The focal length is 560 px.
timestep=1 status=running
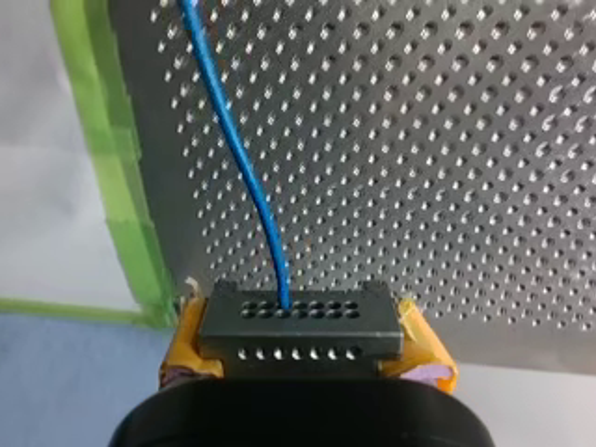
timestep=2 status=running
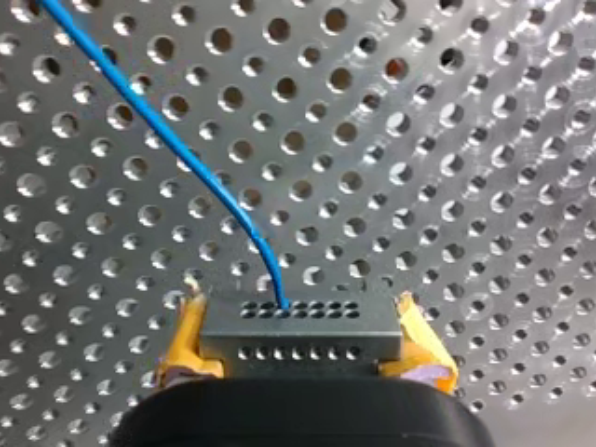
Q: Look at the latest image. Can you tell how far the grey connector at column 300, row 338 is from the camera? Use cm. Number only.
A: 12.1
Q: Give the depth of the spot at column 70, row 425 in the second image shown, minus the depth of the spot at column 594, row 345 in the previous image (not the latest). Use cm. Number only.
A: -22.4
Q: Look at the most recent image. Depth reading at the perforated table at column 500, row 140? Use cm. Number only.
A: 22.1
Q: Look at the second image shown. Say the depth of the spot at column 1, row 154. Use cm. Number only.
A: 20.7
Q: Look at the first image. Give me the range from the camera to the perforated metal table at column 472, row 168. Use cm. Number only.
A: 39.7
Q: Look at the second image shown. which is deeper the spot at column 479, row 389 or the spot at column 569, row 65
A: spot at column 479, row 389
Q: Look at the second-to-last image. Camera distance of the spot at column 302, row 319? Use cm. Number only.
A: 12.6
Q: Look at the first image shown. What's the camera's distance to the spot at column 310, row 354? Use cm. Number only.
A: 12.2
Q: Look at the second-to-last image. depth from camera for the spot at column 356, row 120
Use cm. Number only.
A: 39.1
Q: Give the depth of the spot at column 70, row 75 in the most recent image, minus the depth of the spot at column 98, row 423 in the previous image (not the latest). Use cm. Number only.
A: -46.7
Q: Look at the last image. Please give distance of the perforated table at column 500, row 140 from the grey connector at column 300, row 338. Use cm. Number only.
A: 13.9
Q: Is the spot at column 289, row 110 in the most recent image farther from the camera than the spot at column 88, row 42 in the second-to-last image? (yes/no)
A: No
